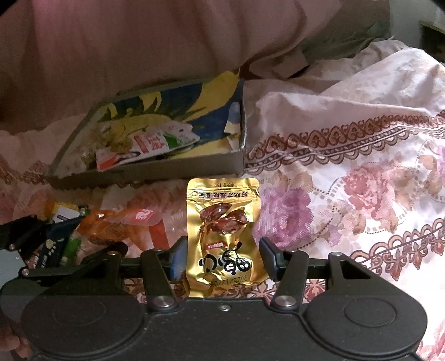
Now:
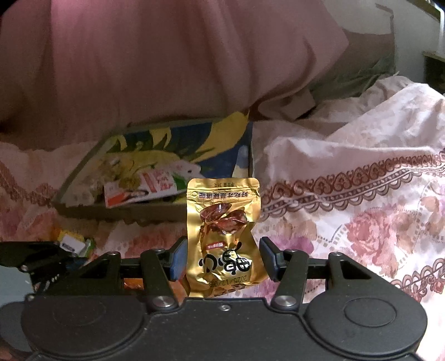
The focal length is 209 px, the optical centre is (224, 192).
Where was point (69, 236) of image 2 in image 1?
[64, 207]
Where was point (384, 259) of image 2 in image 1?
[383, 214]
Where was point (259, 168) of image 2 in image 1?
[252, 123]
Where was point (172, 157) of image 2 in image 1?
[163, 119]
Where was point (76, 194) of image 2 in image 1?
[69, 165]
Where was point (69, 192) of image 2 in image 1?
[61, 165]
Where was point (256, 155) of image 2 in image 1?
[247, 111]
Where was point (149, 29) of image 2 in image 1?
out of view
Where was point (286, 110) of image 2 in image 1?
[277, 69]
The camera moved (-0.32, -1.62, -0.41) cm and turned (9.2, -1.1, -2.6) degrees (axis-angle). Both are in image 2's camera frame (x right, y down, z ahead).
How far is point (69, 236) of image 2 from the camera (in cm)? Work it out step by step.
Match in image 1: (64, 207)
Lens distortion: too large to triangulate
Estimated depth ≈ 24.2 cm
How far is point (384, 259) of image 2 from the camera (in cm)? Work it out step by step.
Match in image 1: (383, 214)
Lens distortion: too large to triangulate
Estimated depth ≈ 18.5 cm
